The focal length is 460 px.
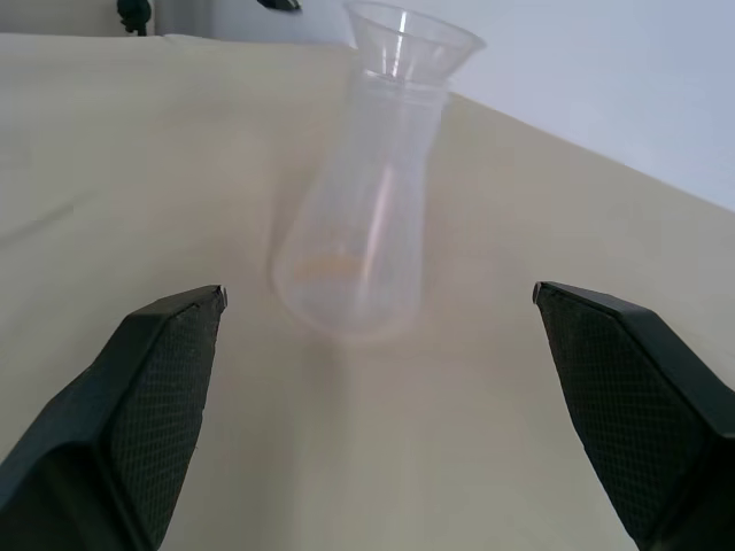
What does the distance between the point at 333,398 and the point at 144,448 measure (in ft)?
0.480

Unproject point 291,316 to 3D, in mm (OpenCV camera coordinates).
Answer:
(-36, 21, 235)

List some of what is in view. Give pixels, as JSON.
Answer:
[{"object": "bottle", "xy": [364, 218]}]

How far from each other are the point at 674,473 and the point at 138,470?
7.3 cm

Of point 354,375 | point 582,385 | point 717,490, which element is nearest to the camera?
point 717,490

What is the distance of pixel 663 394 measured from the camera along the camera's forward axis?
0.062 metres

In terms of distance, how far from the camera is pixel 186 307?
8.1cm

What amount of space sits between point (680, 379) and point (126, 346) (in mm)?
78

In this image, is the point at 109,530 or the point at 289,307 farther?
the point at 289,307

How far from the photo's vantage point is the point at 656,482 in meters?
0.063

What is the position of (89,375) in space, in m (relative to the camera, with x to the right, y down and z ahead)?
(-0.037, 0.014, 0.062)

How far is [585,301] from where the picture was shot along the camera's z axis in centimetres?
8.3

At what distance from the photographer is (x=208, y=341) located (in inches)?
3.62

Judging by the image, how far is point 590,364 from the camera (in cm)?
7.9

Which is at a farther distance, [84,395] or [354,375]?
[354,375]

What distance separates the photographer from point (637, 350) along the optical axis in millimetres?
67

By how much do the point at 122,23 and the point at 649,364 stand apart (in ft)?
3.666

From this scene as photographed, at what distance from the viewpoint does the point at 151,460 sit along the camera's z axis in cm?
6.5
